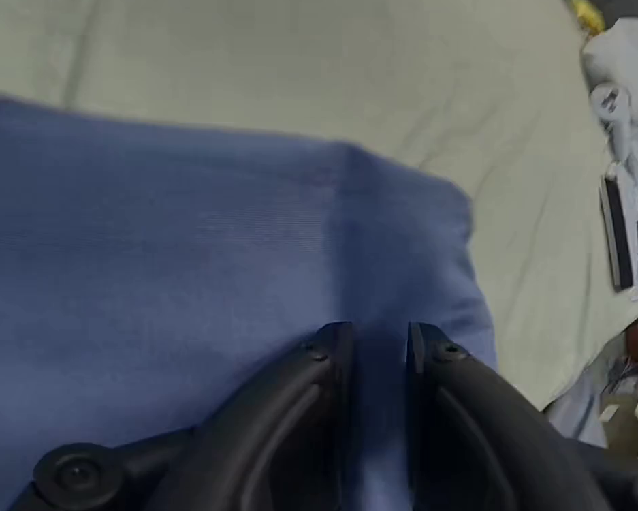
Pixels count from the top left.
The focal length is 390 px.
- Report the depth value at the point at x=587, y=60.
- 47.5 cm.
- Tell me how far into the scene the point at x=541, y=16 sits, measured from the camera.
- 42.3 cm.
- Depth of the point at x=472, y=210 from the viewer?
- 25.0 cm.
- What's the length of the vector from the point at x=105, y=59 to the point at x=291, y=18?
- 11.2 cm.
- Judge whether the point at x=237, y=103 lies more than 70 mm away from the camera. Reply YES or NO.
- YES.
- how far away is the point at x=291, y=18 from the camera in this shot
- 19.7 cm.
